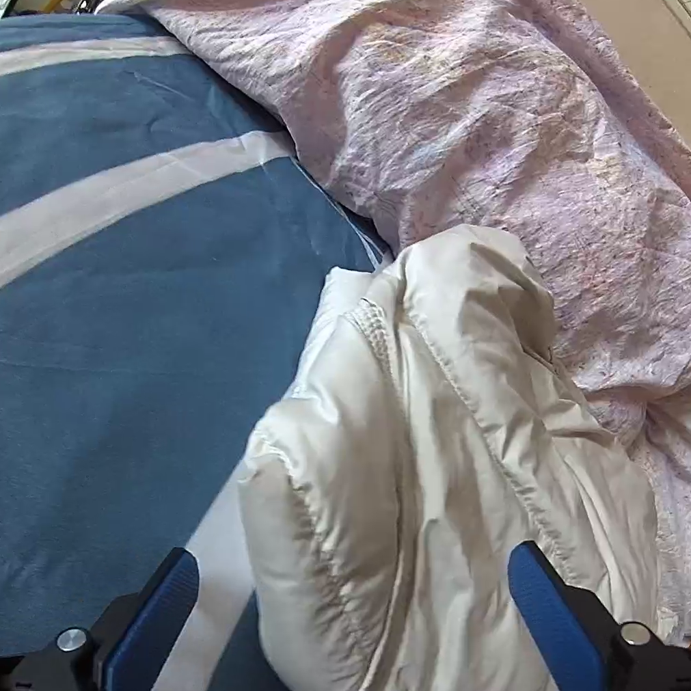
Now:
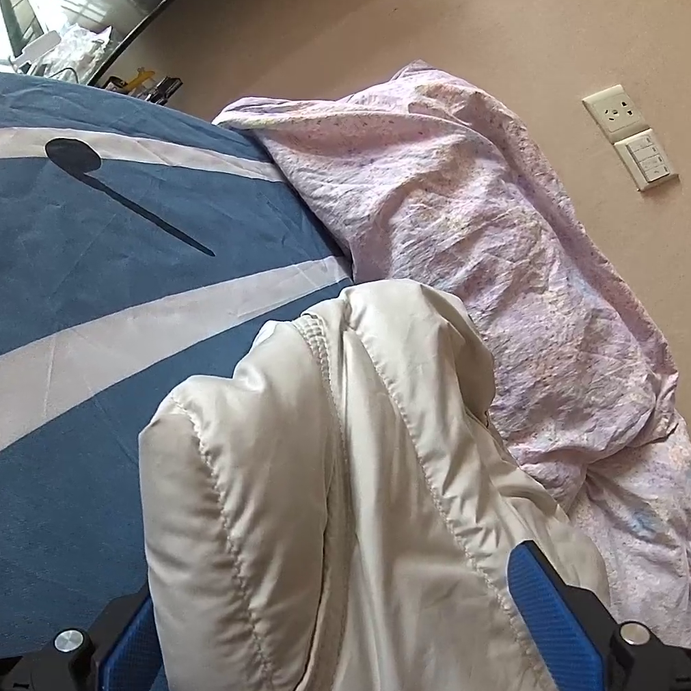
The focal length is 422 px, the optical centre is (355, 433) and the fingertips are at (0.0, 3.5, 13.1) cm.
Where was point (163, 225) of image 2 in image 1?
out of view
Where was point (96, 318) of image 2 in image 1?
out of view
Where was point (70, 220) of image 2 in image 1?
out of view
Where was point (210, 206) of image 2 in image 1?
[3, 116]
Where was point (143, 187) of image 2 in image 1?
out of view
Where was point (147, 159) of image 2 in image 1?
out of view
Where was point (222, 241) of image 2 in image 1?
[3, 161]
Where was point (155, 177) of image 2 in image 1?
out of view
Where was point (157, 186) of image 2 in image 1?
out of view
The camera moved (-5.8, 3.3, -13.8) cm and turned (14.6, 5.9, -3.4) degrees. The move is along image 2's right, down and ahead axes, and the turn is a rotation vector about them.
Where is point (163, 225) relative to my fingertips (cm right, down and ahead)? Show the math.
Match in image 1: out of view, so can't triangulate
Depth by eye ≈ 19.5 cm
Right of the camera ≈ -10.7 cm
Down from the camera ≈ -11.5 cm
From the fingertips = (right, down, depth) - fingertips = (-10.7, -11.5, 19.5) - (0.0, 3.5, 13.1) = (-10.7, -15.0, 6.4) cm
If I closed now, would that point be between the fingertips? no
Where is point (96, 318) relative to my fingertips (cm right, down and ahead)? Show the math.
Match in image 1: out of view, so can't triangulate
Depth by eye ≈ 13.8 cm
Right of the camera ≈ -10.1 cm
Down from the camera ≈ -4.5 cm
From the fingertips = (right, down, depth) - fingertips = (-10.1, -4.5, 13.8) - (0.0, 3.5, 13.1) = (-10.1, -8.0, 0.7) cm
If I closed now, would that point be between the fingertips? no
